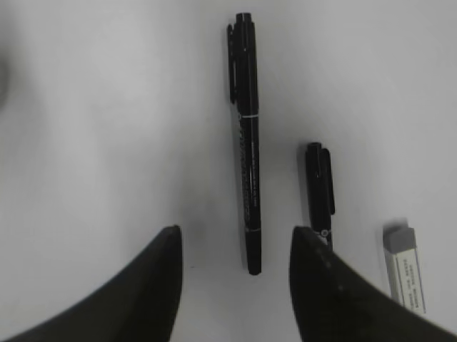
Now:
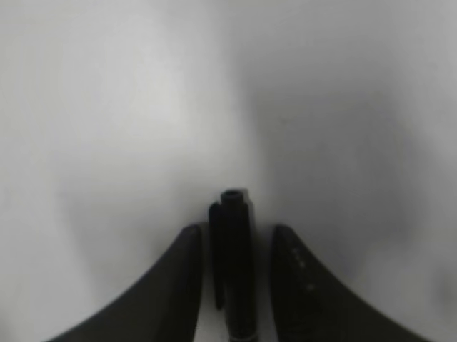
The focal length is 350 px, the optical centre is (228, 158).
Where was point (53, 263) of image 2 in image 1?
[84, 46]
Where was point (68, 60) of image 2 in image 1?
out of view
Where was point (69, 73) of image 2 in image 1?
out of view
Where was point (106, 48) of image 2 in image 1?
out of view
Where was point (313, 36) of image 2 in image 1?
out of view
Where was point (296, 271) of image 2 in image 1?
on the gripper
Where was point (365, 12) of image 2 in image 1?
out of view
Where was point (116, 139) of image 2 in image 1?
out of view
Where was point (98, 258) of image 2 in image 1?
[121, 45]
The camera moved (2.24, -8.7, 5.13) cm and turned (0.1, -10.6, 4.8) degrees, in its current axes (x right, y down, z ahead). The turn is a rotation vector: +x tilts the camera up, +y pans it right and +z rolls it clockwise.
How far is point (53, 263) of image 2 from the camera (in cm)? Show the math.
In image 1: (84, 46)
Lens distortion: small
With the camera's turn undone = (84, 46) rotated by (-0.1, 10.6, -4.8) degrees = (147, 62)
Shift in y = 62 − 263 = -201 px
Pixels from centre = 62 − 158 = -96 px
Depth = (focal length × move down − pixels from centre × move ahead) / shift = (350 × (-8.7) − (-96) × 5.13) / (-201) = (-3045 − (-492.48)) / (-201) = -2552.52 / (-201) = 12.7 cm
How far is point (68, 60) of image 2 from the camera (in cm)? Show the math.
In image 1: out of view, so can't triangulate
Estimated depth ≈ 11.1 cm
